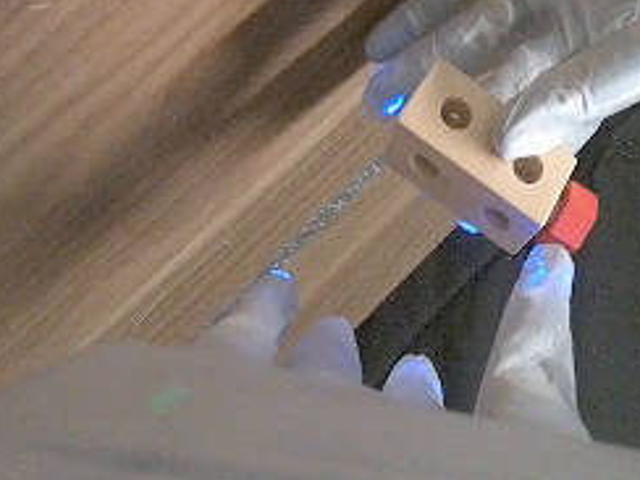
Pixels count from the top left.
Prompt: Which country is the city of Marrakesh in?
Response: Marrakesh is in Morocco.

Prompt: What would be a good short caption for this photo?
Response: Gloved hands at work on a toy-like part

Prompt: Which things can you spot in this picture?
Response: Gloved fingers, holed wooden block, red-headed piece, wood surface, dark cloth

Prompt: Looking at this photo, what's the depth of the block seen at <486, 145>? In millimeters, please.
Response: 223

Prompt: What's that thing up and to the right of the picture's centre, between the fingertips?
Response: A wooden block with holes

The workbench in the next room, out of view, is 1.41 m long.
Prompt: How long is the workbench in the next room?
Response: The workbench in the next room is 1.41 m long.

